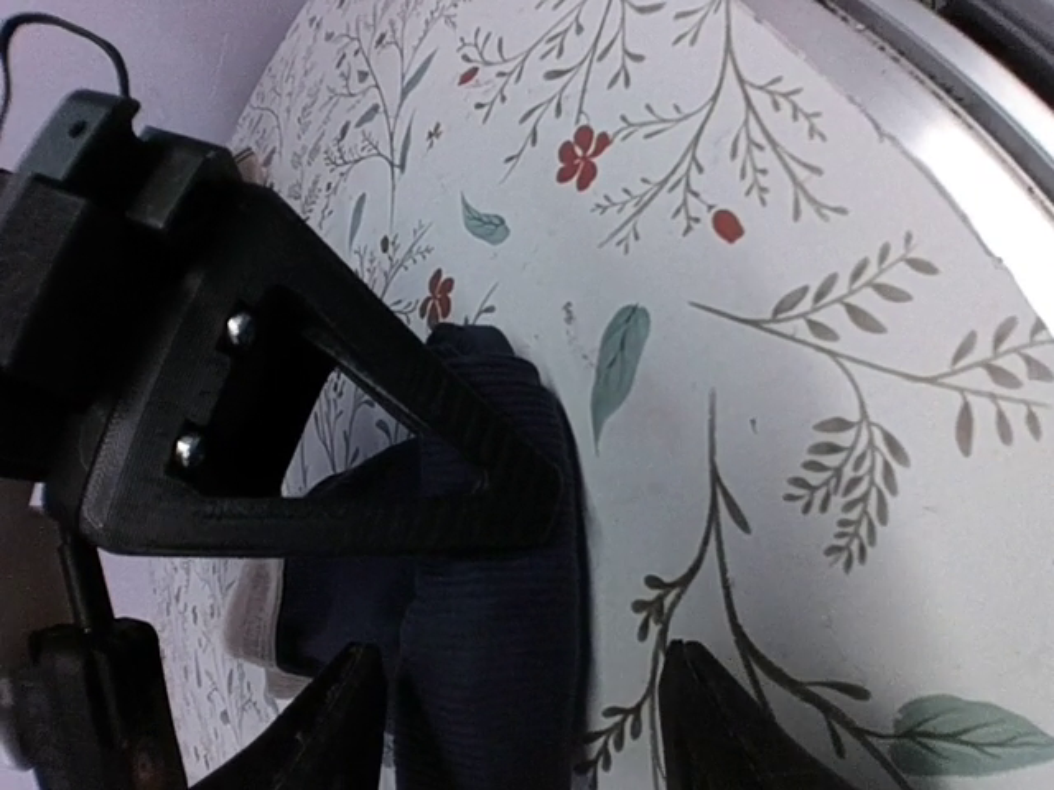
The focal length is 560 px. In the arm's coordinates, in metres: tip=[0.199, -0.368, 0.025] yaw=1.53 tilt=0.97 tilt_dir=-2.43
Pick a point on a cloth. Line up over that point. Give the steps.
Cloth: at (481, 637)
Going straight down, the gripper lands at: (524, 670)
Gap right in the image: about -0.003 m
Gap up in the image: about 0.007 m
Image right, in the arm's axes = (cos(yaw), sin(yaw)) = (cos(1.53), sin(1.53)) = (0.041, 0.999)
Image up, in the arm's axes = (-sin(yaw), cos(yaw)) = (-0.999, 0.041)
Move = gap right * image right + gap up * image up = -0.003 * (0.041, 0.999) + 0.007 * (-0.999, 0.041) = (-0.007, -0.003) m
New position = tip + move = (0.199, -0.368) + (-0.007, -0.003) = (0.192, -0.371) m
Distance to move = sqrt((-0.007)^2 + (-0.003)^2) = 0.008 m
Lined up before the move (within 0.02 m)? 0.008 < 0.02, so yes
